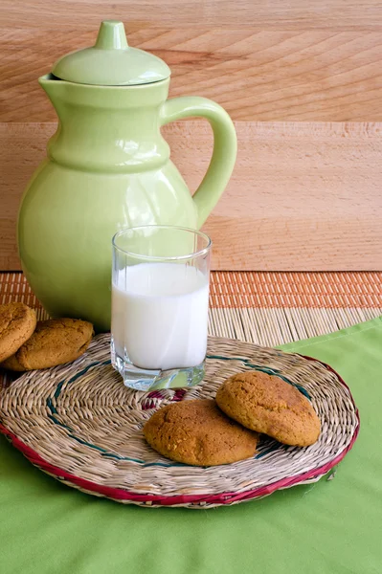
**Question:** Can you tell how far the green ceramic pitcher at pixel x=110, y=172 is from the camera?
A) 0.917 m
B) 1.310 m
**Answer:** A) 0.917 m

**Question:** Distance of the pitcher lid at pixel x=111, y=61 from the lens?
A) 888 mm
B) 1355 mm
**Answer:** A) 888 mm

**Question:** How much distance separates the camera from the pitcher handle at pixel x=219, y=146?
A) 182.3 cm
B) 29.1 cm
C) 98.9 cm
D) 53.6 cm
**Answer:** C) 98.9 cm

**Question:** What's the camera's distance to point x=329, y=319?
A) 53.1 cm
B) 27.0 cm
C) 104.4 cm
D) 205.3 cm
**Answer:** C) 104.4 cm

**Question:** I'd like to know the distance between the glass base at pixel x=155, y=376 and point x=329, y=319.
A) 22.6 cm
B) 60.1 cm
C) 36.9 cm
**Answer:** A) 22.6 cm

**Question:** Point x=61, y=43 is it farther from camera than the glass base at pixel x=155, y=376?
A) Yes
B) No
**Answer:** A) Yes

